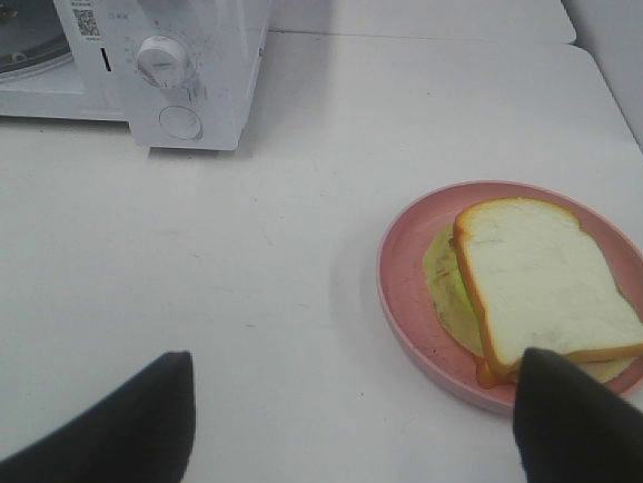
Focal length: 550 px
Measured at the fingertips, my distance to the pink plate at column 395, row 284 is 0.311 m.
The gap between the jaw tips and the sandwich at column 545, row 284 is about 0.291 m.
